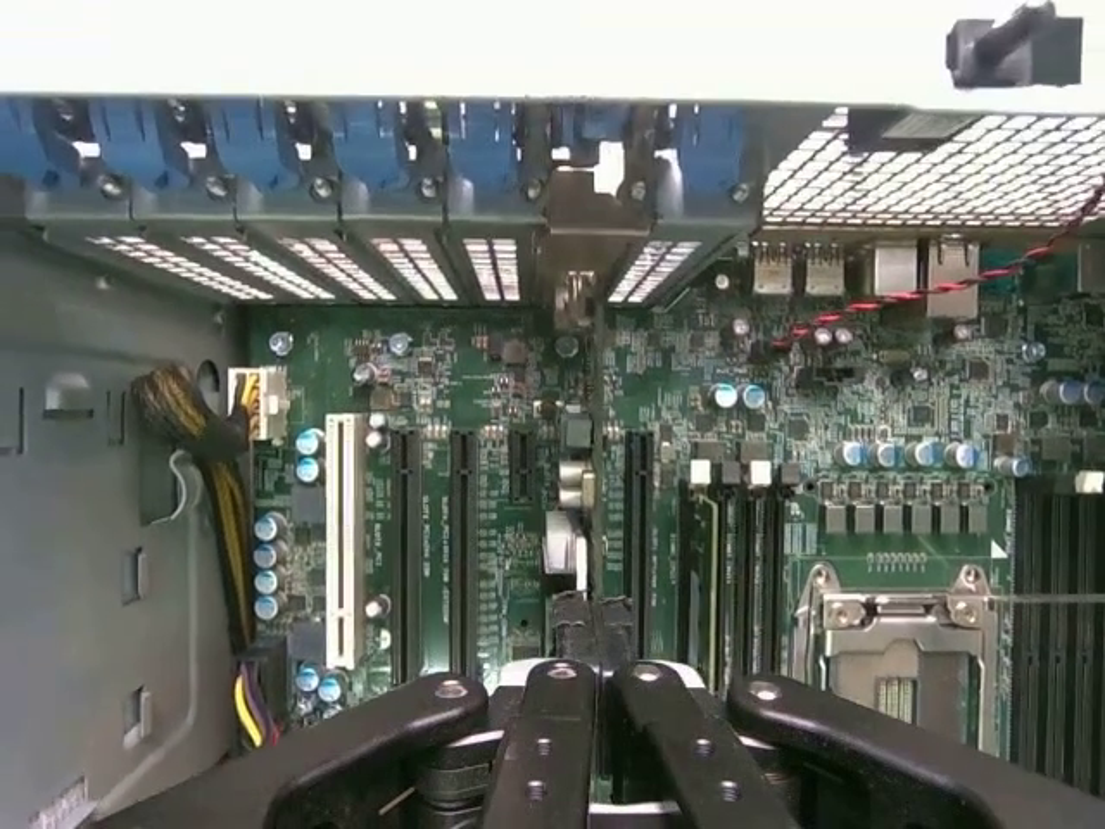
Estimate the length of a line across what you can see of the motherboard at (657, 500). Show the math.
Real size ~ 27.4 cm
Edges: (256, 496), (1015, 504)
Size in the image = sqrt((1015 - 256)**2 + (504 - 496)**2) = 759 px
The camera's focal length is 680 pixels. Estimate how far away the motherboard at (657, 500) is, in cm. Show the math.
Distance from the camera = focal length * real size / size in the image = 680 * 27.4 / 759 = 24.5 cm
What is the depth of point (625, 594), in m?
0.24
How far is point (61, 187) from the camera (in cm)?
12.8
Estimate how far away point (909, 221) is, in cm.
20.2
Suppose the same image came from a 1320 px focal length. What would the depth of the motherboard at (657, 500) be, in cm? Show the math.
Distance from the camera = focal length * real size / size in the image = 1320 * 27.4 / 759 = 47.7 cm
